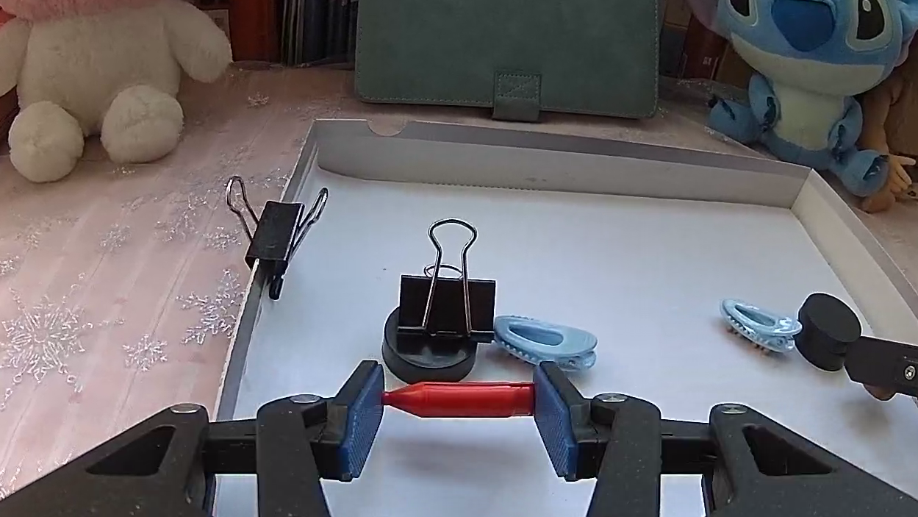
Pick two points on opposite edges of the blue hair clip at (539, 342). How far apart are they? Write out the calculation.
Actual span ≈ 3.7 cm
Edge pixels: (495, 332), (595, 355)
Span in the image = √((595 − 495)² + (355 − 332)²) = 103 px
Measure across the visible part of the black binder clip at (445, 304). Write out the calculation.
Actual span ≈ 3.3 cm
Edge pixels: (400, 289), (493, 321)
Span in the image = √((493 − 400)² + (321 − 289)²) = 98 px
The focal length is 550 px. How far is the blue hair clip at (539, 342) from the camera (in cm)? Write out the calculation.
Distance = focal length × actual span ÷ span in the image = 550 × 3.7 ÷ 103 = 19.8 cm
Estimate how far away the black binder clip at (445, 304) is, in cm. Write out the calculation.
Distance = focal length × actual span ÷ span in the image = 550 × 3.3 ÷ 98 = 18.5 cm
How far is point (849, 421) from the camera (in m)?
0.18
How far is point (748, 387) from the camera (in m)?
0.20
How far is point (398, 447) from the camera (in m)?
0.16
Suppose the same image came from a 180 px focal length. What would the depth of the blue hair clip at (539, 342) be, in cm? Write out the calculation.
Distance = focal length × actual span ÷ span in the image = 180 × 3.7 ÷ 103 = 6.5 cm
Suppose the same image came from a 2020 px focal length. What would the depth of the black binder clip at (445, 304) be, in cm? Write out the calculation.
Distance = focal length × actual span ÷ span in the image = 2020 × 3.3 ÷ 98 = 68.0 cm
